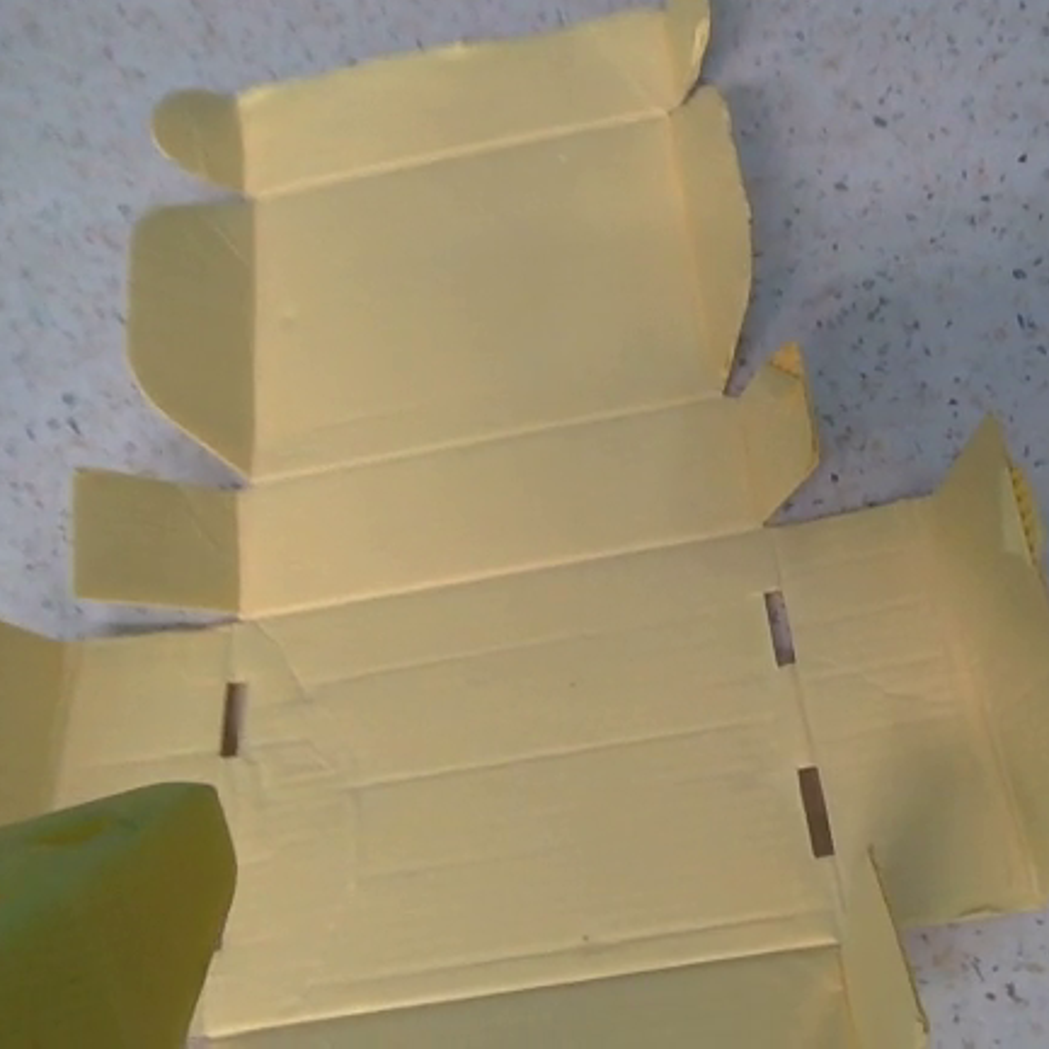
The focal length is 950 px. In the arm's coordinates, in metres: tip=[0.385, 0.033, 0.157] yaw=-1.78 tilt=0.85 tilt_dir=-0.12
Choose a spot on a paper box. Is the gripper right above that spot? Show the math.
Paper box: pixel (519, 614)
Where the gripper would land: (743, 847)
Gap right in the picture: about -0.057 m
Gap up in the picture: about 0.058 m
Picture right, in the arm's axes = (cos(yaw), sin(yaw)) = (cos(-1.78), sin(-1.78)) = (-0.208, -0.978)
Picture up, in the arm's axes = (-sin(yaw), cos(yaw)) = (0.978, -0.208)
Move = gap right * picture right + gap up * picture up = -0.057 * (-0.208, -0.978) + 0.058 * (0.978, -0.208) = (0.069, 0.044) m
New position = tip + move = (0.385, 0.033) + (0.069, 0.044) = (0.454, 0.077) m
Distance to move = sqrt(0.069^2 + 0.044^2) = 0.082 m
Lined up (within 0.02 m)? 0.082 >= 0.02, so no
